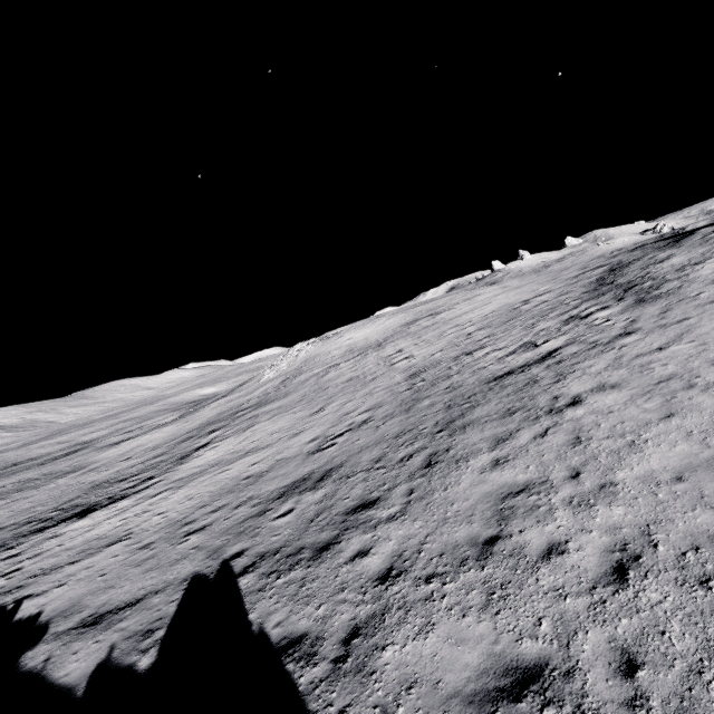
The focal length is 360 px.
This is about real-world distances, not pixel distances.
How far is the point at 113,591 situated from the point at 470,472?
11.0 m

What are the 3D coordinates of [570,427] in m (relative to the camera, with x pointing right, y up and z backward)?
(5.90, -1.96, -9.87)

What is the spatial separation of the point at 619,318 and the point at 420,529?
1396 cm

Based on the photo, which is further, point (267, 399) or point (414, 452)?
point (267, 399)

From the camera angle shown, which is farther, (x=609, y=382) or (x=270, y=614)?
(x=609, y=382)

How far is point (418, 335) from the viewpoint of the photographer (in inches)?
1247

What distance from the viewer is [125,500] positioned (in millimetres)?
19469

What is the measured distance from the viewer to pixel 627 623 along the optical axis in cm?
495

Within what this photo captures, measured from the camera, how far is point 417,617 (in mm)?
6215

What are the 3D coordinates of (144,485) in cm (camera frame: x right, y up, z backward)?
(-1255, -761, -2108)

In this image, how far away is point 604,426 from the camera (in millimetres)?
9305

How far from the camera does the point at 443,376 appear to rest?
60.7ft

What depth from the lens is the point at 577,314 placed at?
19.0 metres

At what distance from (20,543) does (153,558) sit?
40.4ft

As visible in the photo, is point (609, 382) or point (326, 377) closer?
point (609, 382)

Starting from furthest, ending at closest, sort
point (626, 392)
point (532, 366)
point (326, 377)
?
point (326, 377) → point (532, 366) → point (626, 392)

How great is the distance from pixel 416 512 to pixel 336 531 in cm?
225

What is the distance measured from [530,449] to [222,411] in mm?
32718

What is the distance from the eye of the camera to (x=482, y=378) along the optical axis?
52.5ft

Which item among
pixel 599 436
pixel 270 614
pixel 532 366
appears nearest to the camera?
pixel 270 614

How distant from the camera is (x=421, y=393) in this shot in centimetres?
1755

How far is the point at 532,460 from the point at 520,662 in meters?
5.05

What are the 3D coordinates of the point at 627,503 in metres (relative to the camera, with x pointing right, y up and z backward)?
(5.17, -2.81, -6.83)
